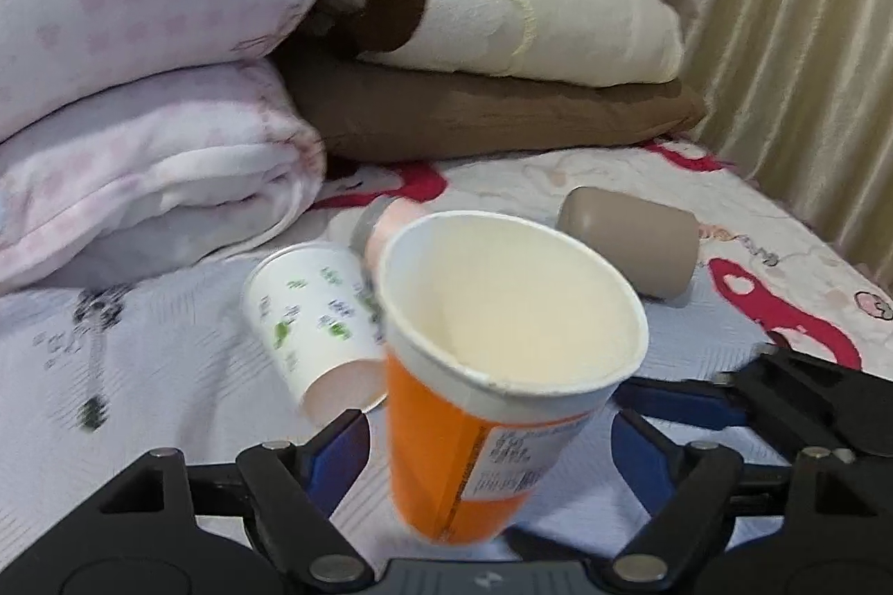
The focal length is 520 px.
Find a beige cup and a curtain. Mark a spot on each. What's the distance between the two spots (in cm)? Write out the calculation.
Beige cup: pixel (632, 242), depth ~ 37.7 cm
Curtain: pixel (881, 44), depth ~ 69.6 cm
Difference in the image plane ~ 81.3 cm
Depth difference = 69.6 - 37.7 = 31.9 cm
Total distance = sqrt(difference in the image plane**2 + depth difference**2) = sqrt(81.3**2 + 31.9**2) = 87.3 cm
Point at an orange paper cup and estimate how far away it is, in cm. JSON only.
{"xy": [472, 425], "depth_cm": 14.1}
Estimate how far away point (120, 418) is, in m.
0.22
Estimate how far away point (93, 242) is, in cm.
28.1
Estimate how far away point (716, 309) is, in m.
0.43
